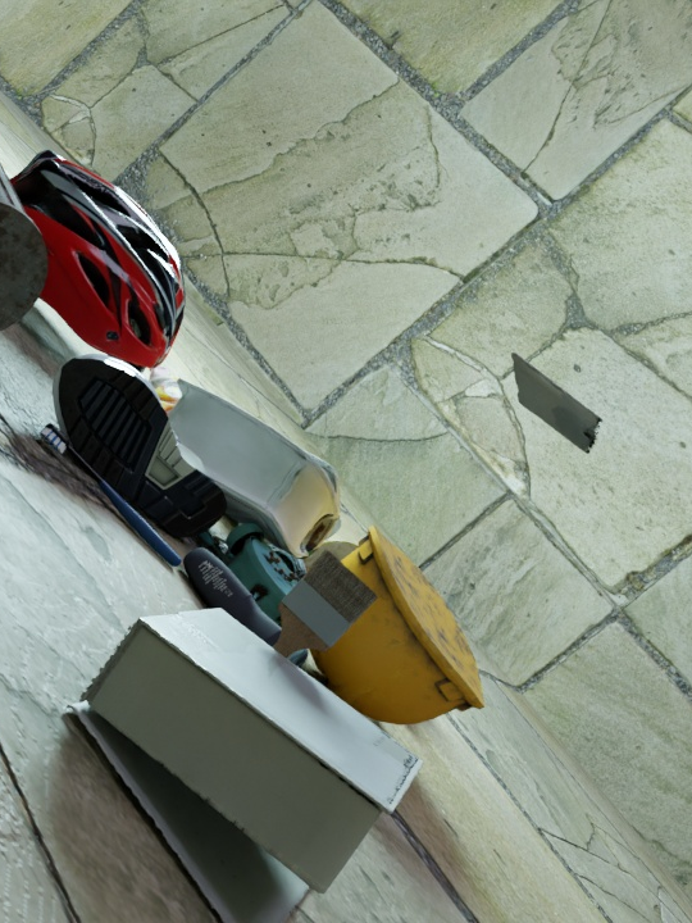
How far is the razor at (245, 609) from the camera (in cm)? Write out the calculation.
Opposite edges: (192, 549), (297, 664)
Actual span across the line of sight: about 13.3 cm
Span in pixels = sqrt((297 - 192)^2 + (664 - 549)^2) = 156 px
Focal length: about 1180 px
Distance = focal length * actual span / span in pixels = 1180 * 13.3 / 156 = 100.6 cm
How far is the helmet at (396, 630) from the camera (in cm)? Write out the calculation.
Opposite edges: (352, 547), (483, 706)
Actual span across the line of sight: about 20.4 cm
Span in pixels = sqrt((483 - 352)^2 + (706 - 547)^2) = 206 px
Distance = focal length * actual span / span in pixels = 1180 * 20.4 / 206 = 116.9 cm
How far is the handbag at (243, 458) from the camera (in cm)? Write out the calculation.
Opposite edges: (167, 412), (339, 522)
Actual span across the line of sight: about 21.2 cm
Span in pixels = sqrt((339 - 167)^2 + (522 - 412)^2) = 204 px
Distance = focal length * actual span / span in pixels = 1180 * 21.2 / 204 = 122.6 cm
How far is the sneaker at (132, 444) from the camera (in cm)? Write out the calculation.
Opposite edges: (70, 359), (194, 536)
Actual span across the line of sight: about 19.7 cm
Span in pixels = sqrt((194 - 70)^2 + (536 - 359)^2) = 216 px
Distance = focal length * actual span / span in pixels = 1180 * 19.7 / 216 = 107.6 cm
